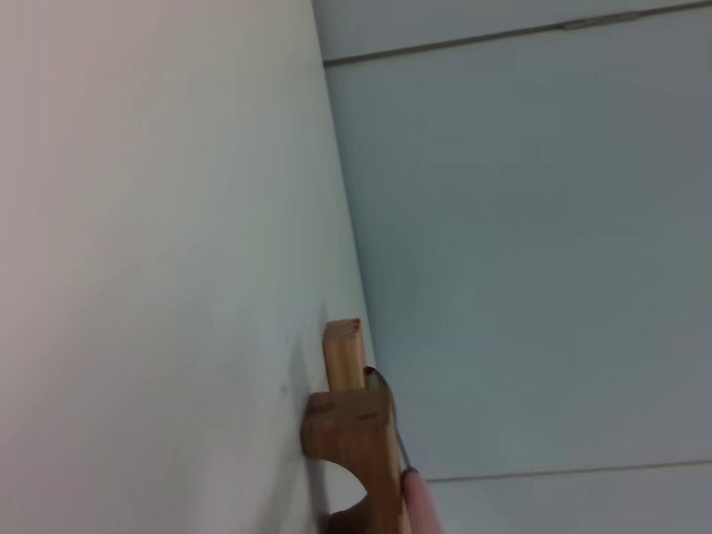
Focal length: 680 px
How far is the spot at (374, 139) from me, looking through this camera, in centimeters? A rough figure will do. 49cm
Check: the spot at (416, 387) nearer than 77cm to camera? yes
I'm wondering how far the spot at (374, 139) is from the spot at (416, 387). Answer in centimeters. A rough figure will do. 22cm
